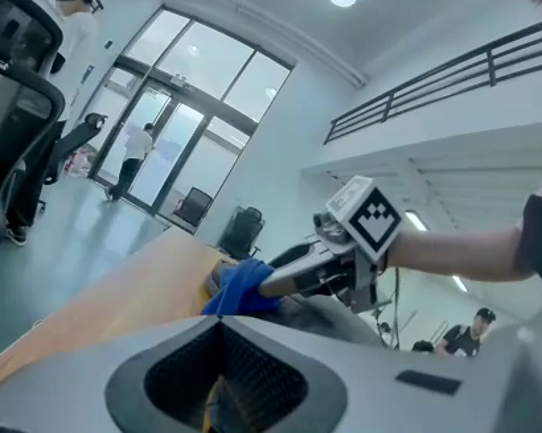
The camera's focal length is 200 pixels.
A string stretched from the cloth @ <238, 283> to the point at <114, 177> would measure 4.43 m.
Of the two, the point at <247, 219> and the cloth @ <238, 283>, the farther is the point at <247, 219>.
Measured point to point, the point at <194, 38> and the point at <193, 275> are 5.46 m apart.
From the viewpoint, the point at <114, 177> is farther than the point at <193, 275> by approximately 2.74 m.
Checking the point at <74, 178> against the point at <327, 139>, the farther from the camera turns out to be the point at <327, 139>.
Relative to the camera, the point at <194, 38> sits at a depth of 3.51 m.
